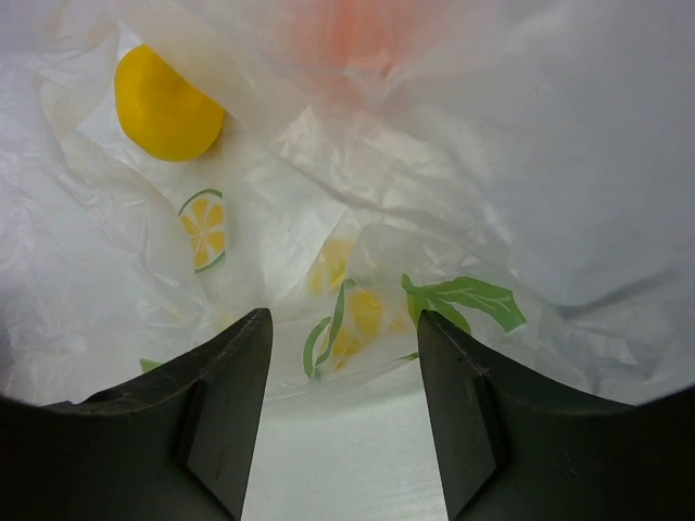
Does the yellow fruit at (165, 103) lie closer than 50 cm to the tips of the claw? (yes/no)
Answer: yes
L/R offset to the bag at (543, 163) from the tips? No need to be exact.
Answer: right: 9 cm
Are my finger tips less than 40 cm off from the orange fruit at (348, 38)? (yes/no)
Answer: yes
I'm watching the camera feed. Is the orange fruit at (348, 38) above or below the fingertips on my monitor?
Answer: above
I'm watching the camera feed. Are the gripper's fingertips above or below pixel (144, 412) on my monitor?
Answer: above
